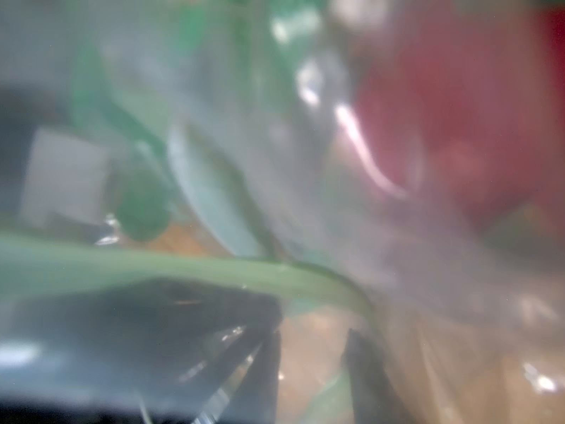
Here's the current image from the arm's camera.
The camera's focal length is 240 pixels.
Say the depth of point [227, 397].
(A) 93 mm
(B) 164 mm
(C) 509 mm
(D) 289 mm

B

How far back is point [376, 397] relative to point [270, 363], as seen by the camera?
(A) 143 mm
(B) 58 mm
(C) 91 mm
(D) 225 mm

B

Checking: how far is point [357, 382] from my camera right now?
(A) 67 mm
(B) 39 mm

A

Estimate the distance that separates point [270, 363] and point [253, 382].
(A) 119 mm
(B) 58 mm
(C) 14 mm
(D) 28 mm

C

